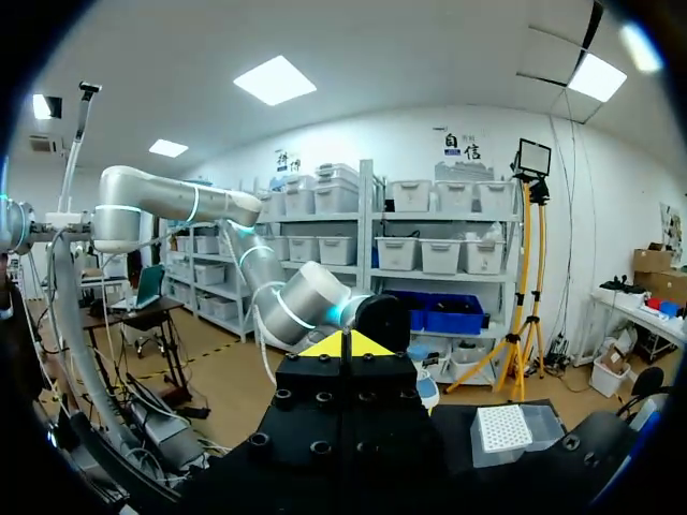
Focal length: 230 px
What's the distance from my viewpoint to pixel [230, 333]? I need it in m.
2.412 m

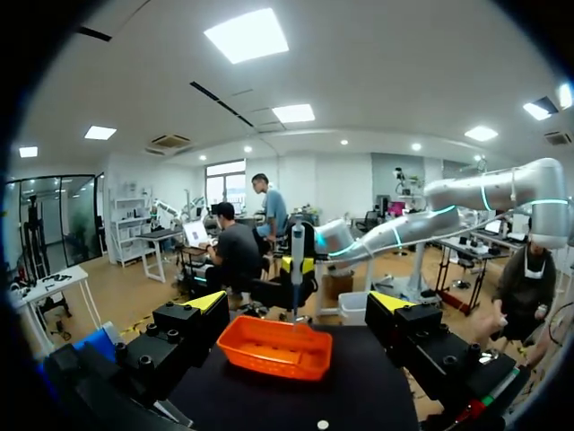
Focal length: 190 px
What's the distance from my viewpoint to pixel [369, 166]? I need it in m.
4.880 m

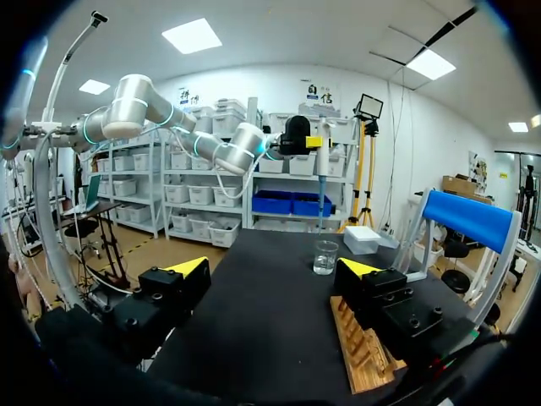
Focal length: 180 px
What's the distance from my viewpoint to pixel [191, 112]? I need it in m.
1.833 m

